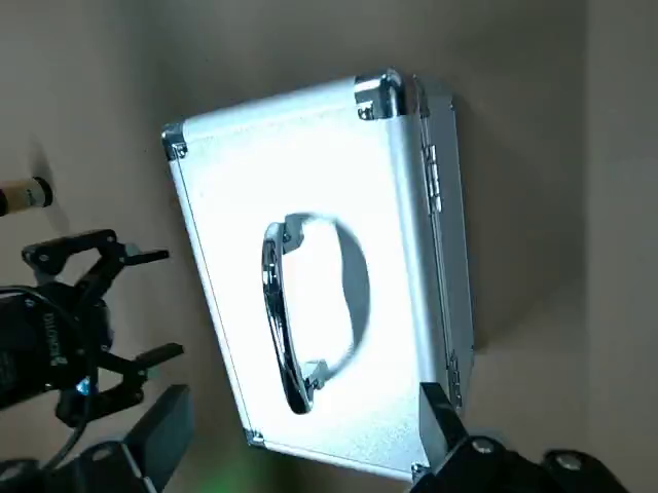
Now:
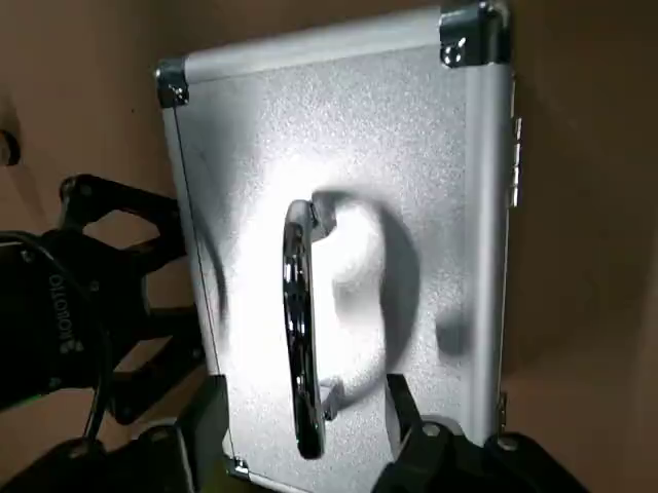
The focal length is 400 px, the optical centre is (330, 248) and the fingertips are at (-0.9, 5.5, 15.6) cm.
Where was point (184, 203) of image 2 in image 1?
[193, 234]
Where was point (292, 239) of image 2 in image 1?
[268, 252]
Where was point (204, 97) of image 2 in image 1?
[199, 151]
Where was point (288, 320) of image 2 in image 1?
[269, 314]
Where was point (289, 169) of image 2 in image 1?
[266, 201]
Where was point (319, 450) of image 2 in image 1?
[305, 408]
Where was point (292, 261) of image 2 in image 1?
[268, 268]
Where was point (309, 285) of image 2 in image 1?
[281, 285]
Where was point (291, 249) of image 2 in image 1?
[267, 259]
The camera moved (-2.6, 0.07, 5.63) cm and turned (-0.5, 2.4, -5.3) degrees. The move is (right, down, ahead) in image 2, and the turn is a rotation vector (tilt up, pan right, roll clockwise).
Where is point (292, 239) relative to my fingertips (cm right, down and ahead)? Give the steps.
Match in image 1: (268, 252)
Lens distortion: small
Without the rotation = (268, 252) rotated by (0.5, -2.4, 5.3) degrees = (251, 242)
Parallax in x = 251 - 292 = -41 px
Pixels from centre = 251 - 330 = -79 px
Depth = (focal length * move right - pixels from centre * move ahead) / parallax = (400 * (-2.6) - (-79) * 5.63) / (-41) = (-1040 - (-444.77)) / (-41) = -595.23 / (-41) = 14.5 cm
Right of the camera = (x - centre x) * depth / focal length = (292 - 330) * 14.5 / 400 = -1.4 cm
Down from the camera = (y - centre y) * depth / focal length = (239 - 248) * 14.5 / 400 = -0.3 cm
Offset = (right, down, depth) - fingertips = (-1.4, -0.3, 14.5) - (-0.9, 5.5, 15.6) = (-0.5, -5.8, -1.1) cm
Would closing now pinch that exact spot? no
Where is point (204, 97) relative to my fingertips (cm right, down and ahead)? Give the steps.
Match in image 1: (199, 151)
Lens distortion: small
Without the rotation = (199, 151) rotated by (0.5, -2.4, 5.3) degrees = (190, 133)
Parallax in y = 133 - 97 = 36 px
Pixels from centre = 133 - 248 = -115 px
Depth = (focal length * move down - pixels from centre * move ahead) / parallax = (400 * 0.07 - (-115) * 5.63) / 36 = (28 - (-647.45)) / 36 = 675.45 / 36 = 18.8 cm
Right of the camera = (x - centre x) * depth / focal length = (204 - 330) * 18.8 / 400 = -5.9 cm
Down from the camera = (y - centre y) * depth / focal length = (97 - 248) * 18.8 / 400 = -7.1 cm
Offset = (right, down, depth) - fingertips = (-5.9, -7.1, 18.8) - (-0.9, 5.5, 15.6) = (-5.0, -12.6, 3.2) cm
Would closing now pinch that exact spot? no
